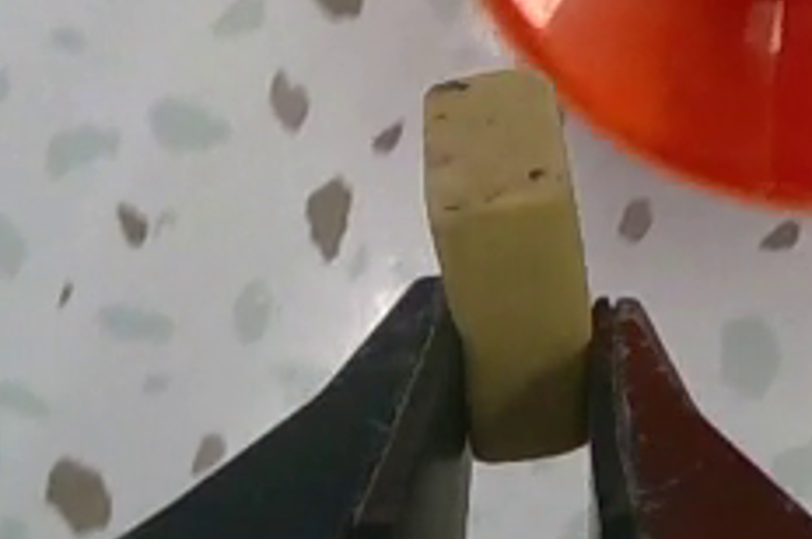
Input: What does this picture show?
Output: It shows a gripper holding a small yellowish block above a speckled surface, with part of a glossy orange-red object nearby.
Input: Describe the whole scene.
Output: A gripper with two dark jaws holds a small yellowish block with a few dark marks on its end. Beneath it is a pale surface speckled with brown and light green patches. Part of a shiny orange-red object shows in the upper right corner.
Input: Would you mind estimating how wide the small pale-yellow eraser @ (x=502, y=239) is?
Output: 0.013 m
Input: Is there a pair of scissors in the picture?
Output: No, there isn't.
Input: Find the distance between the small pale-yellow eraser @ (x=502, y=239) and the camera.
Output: 0.124 m
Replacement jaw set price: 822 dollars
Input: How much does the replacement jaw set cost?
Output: 822 dollars
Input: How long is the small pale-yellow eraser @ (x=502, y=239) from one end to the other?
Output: 0.038 m
